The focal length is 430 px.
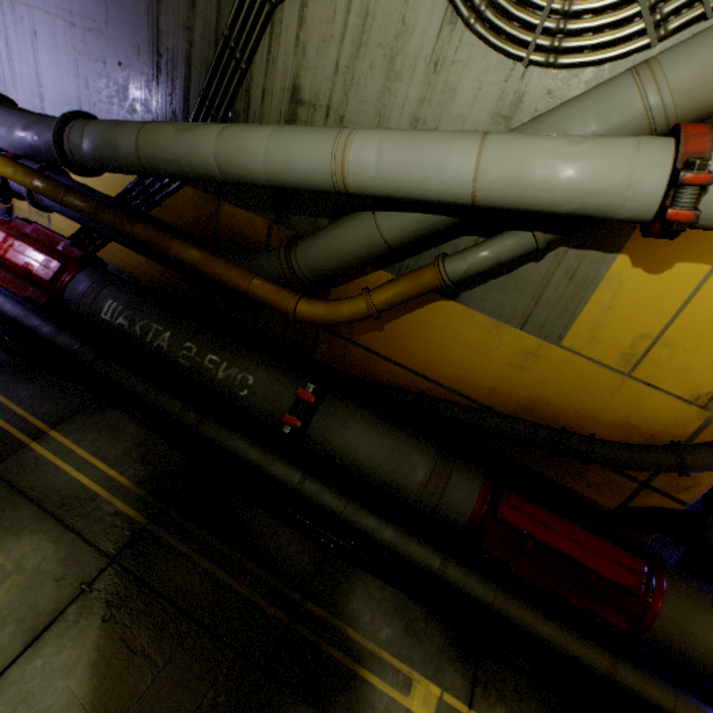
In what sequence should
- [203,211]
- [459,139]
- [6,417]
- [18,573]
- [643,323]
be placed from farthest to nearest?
[203,211], [6,417], [643,323], [18,573], [459,139]

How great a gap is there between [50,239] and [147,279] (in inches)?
49.9

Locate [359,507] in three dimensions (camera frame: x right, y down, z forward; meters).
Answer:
(0.02, 1.43, 4.31)

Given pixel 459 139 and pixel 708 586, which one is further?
pixel 708 586

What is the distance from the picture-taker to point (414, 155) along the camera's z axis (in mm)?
2861

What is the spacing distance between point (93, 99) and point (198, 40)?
1894 millimetres

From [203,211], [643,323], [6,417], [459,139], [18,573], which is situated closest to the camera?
[459,139]

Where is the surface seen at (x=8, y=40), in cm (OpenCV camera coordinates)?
(-450, -411, 520)

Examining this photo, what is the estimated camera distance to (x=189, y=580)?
12.2 feet

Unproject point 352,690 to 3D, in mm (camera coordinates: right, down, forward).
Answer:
(-37, 2496, 3466)

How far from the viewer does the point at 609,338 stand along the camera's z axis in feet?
13.6

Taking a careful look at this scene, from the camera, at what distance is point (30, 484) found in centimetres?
394

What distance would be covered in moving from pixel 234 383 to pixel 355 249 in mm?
2004

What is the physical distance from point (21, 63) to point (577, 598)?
8.77m

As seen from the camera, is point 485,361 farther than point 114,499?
Yes

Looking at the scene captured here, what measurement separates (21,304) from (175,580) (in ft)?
12.9

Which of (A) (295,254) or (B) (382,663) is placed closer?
(B) (382,663)

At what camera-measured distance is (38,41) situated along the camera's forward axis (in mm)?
5025

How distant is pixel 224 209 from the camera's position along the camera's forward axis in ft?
16.9

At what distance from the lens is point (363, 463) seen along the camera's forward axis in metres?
4.44

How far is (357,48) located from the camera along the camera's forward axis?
12.2ft

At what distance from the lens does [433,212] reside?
11.4 ft

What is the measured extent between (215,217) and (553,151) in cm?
402
